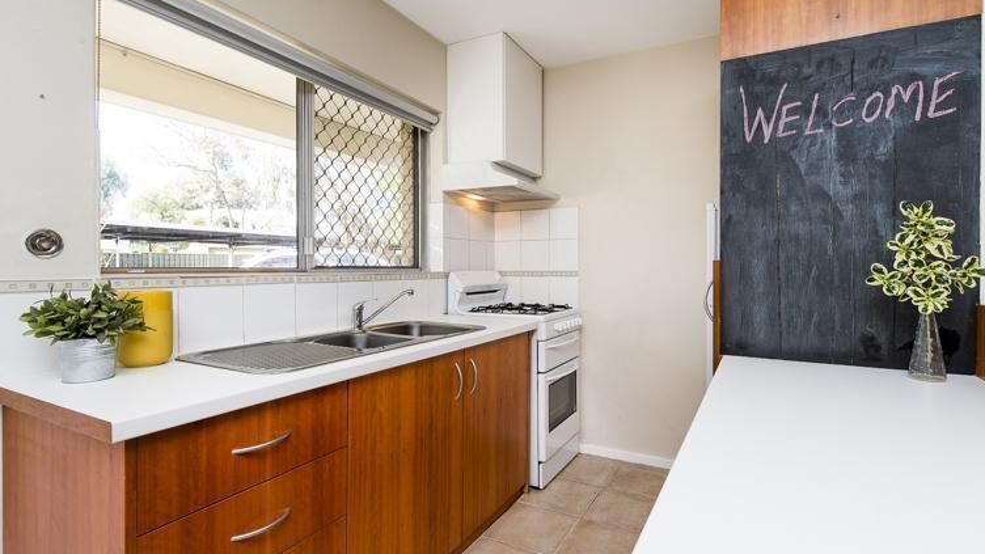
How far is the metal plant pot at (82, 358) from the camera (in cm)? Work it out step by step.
Endpoints: (57, 361), (116, 361)
True size ≈ 14.2 cm
Size in the image = 116 - 57 = 59 px
Focal length ≈ 480 px
Distance from the camera = focal length × true size / size in the image = 480 × 14.2 / 59 = 115.5 cm
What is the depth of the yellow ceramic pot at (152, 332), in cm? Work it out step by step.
Endpoints: (145, 289), (145, 367)
True size ≈ 21.8 cm
Size in the image = 367 - 289 = 78 px
Distance from the camera = focal length × true size / size in the image = 480 × 21.8 / 78 = 134.2 cm
